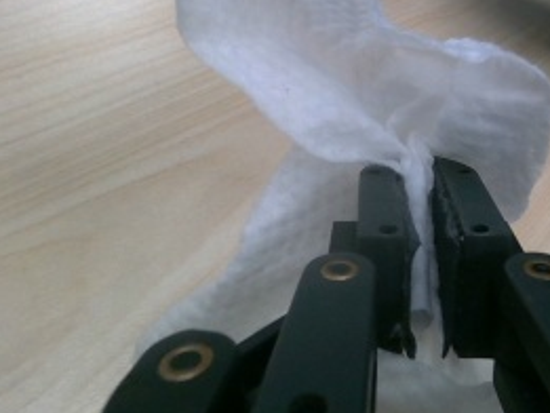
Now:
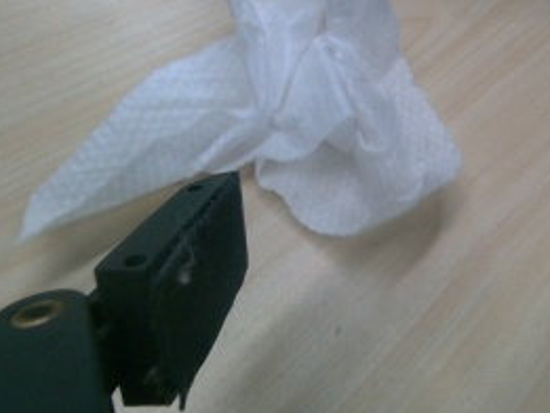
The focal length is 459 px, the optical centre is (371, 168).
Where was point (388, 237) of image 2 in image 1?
hidden
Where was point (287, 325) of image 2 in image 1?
out of view
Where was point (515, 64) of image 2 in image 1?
hidden
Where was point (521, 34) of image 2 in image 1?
hidden
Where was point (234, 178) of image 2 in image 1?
on the gripper
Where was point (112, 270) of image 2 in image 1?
on the gripper
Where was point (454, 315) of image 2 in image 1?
out of view
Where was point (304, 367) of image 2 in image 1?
out of view
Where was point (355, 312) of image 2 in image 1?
out of view
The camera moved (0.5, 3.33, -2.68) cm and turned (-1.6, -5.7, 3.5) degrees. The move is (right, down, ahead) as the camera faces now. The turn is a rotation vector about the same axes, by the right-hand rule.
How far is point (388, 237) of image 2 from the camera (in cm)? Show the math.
In image 1: hidden, so can't triangulate
Depth ≈ 16.0 cm
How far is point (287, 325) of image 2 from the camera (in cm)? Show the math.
In image 1: out of view, so can't triangulate
Depth ≈ 13.9 cm
